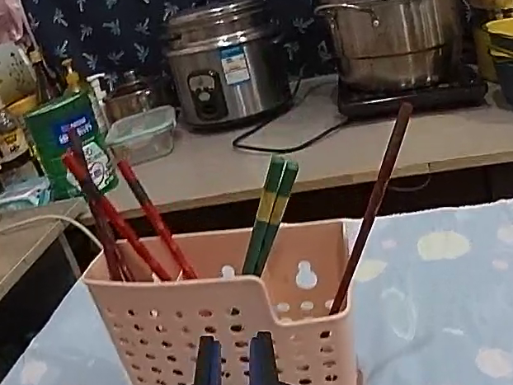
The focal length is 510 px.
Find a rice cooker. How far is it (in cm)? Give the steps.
Pixel: (230, 79)
Opposite edges: (172, 75), (280, 52)
Size in the image = √((280 - 172)² + (75 - 52)²) = 110 px
Real size ≈ 23.1 cm
Depth = focal length · real size / size in the image = 510 · 23.1 / 110 = 107.1 cm
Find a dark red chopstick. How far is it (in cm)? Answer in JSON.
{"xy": [124, 168], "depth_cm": 38.7}
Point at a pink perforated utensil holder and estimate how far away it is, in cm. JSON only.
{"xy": [157, 325], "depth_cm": 35.4}
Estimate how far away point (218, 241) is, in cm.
38.2
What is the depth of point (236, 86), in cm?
100.5
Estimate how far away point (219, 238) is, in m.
0.380
